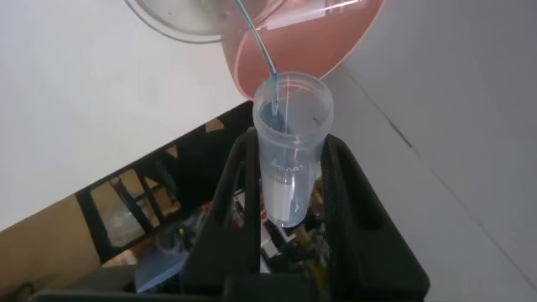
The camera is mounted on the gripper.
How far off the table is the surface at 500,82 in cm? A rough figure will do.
18 cm
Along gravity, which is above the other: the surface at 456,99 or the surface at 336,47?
the surface at 456,99
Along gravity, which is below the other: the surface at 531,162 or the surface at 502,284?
the surface at 531,162
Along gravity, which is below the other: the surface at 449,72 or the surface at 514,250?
the surface at 449,72
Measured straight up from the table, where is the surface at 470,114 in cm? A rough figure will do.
19 cm
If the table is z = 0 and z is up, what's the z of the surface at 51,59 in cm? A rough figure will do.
0 cm
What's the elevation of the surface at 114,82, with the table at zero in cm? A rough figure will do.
0 cm
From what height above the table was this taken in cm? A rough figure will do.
19 cm
